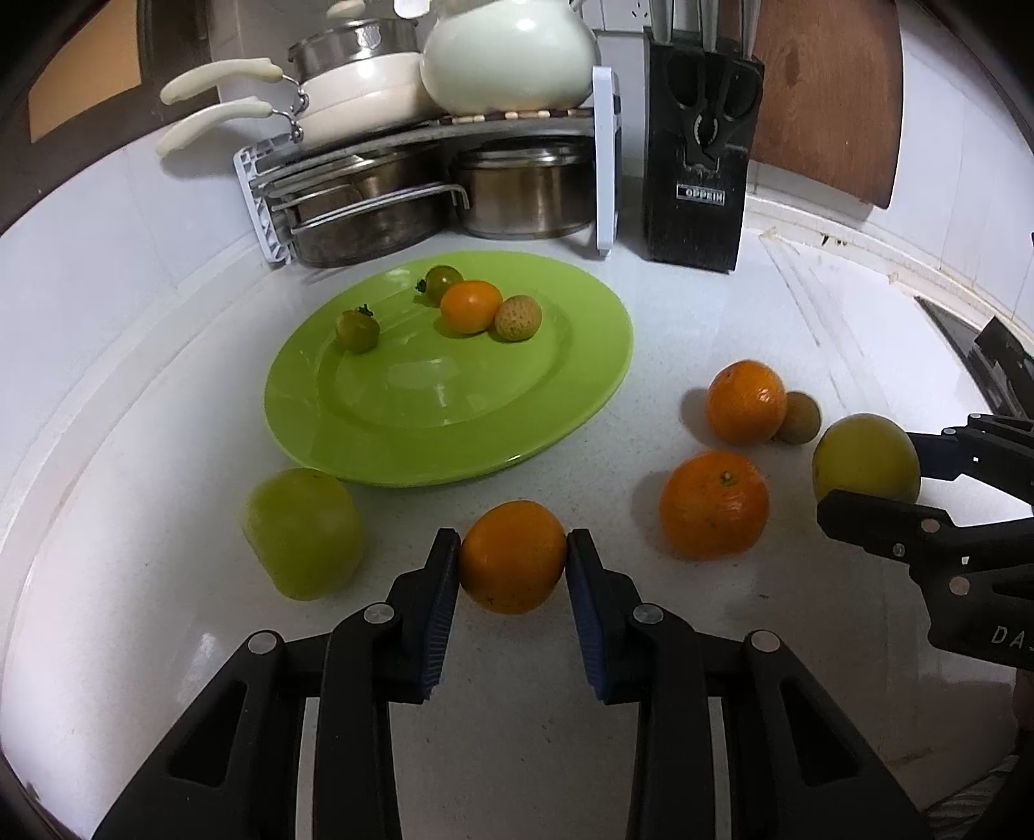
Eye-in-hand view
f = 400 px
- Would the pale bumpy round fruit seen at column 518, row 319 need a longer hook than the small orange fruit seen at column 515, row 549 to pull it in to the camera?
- yes
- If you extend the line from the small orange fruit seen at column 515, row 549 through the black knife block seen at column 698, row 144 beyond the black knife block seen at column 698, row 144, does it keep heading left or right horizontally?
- right
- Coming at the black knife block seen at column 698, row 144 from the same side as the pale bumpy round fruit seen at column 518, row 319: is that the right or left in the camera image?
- left
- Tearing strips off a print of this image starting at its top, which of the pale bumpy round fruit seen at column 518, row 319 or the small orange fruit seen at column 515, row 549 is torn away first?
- the pale bumpy round fruit
